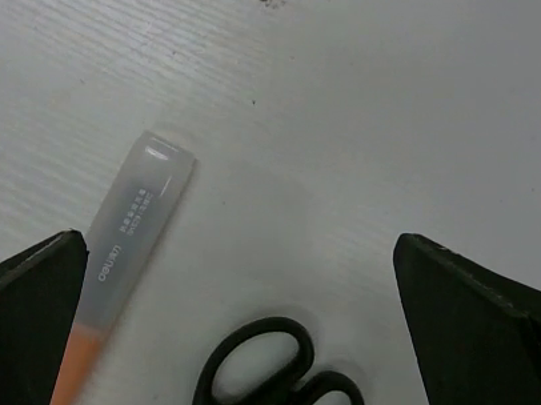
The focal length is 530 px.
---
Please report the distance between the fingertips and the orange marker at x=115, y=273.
about 6.2 centimeters
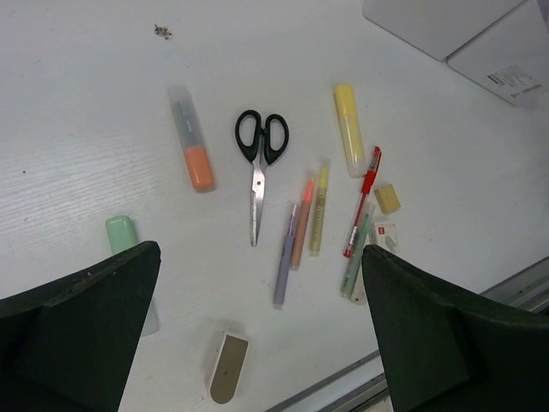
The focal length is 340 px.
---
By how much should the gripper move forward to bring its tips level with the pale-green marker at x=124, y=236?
about 10.5 centimeters
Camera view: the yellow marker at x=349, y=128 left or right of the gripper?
right
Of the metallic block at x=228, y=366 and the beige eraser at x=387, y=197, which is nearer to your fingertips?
the metallic block
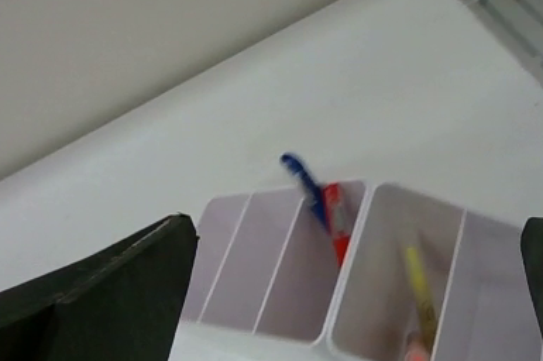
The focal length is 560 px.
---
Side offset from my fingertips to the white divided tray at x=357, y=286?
0.1 centimeters to the right
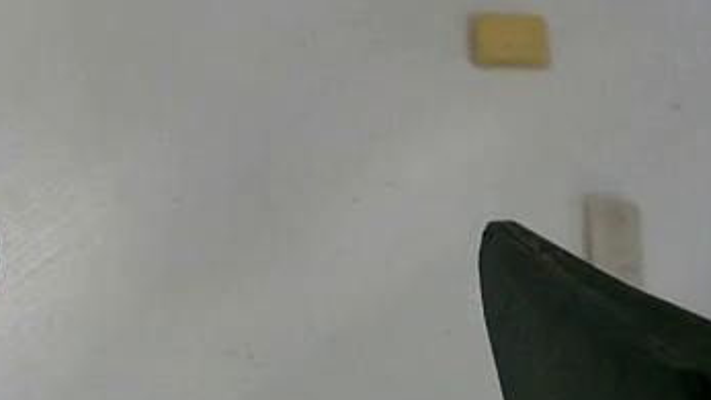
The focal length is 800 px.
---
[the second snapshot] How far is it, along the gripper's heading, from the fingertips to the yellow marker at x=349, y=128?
about 26.3 centimeters
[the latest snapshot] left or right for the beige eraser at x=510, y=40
right
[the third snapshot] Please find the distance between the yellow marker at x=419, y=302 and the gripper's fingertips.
about 21.1 centimeters
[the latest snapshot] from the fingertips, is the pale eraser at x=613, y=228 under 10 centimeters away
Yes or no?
no
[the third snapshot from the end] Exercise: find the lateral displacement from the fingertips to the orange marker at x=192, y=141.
8.0 centimeters to the left
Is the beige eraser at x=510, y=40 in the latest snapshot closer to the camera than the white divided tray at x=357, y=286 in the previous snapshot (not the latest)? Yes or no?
no
